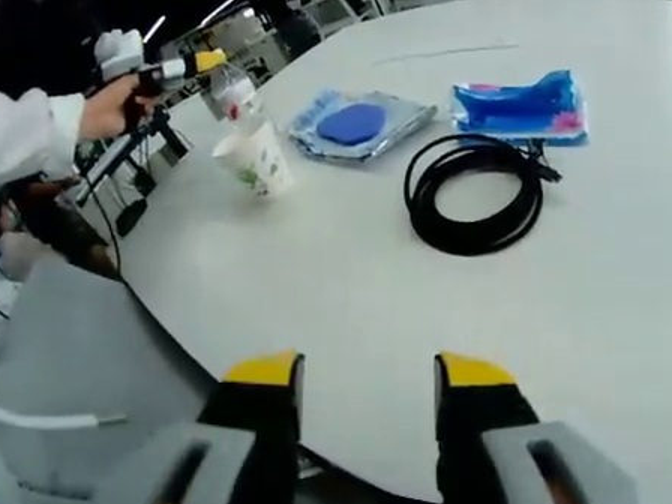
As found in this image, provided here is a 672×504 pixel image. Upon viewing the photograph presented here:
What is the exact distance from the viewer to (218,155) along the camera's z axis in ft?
1.002

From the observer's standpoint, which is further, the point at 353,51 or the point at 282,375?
the point at 353,51

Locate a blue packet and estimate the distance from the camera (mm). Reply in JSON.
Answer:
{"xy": [519, 110], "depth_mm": 242}

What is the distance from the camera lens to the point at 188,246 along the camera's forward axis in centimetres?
38.6

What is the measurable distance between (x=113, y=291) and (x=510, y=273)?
0.487 meters

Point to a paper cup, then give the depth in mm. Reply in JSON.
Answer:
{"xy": [251, 159], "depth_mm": 306}

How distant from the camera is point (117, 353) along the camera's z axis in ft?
0.818

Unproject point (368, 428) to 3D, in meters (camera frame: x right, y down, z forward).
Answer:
(0.016, 0.100, 0.158)

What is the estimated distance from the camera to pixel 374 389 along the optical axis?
0.563 ft

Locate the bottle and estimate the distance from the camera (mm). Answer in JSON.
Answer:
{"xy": [230, 95], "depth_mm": 407}

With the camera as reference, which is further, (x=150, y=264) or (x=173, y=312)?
(x=150, y=264)

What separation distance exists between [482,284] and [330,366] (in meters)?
0.109

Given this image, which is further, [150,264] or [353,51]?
[353,51]

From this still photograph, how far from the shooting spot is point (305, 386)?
0.193 metres

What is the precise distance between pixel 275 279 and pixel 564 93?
31.9cm

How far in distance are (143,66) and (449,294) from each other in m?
0.443

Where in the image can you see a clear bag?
[354,126]

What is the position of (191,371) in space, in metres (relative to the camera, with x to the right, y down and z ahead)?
(-0.136, 0.114, 0.259)

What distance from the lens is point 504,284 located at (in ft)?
0.563

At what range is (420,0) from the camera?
6.241 ft

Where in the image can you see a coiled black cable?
(473, 194)

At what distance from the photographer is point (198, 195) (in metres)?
0.481
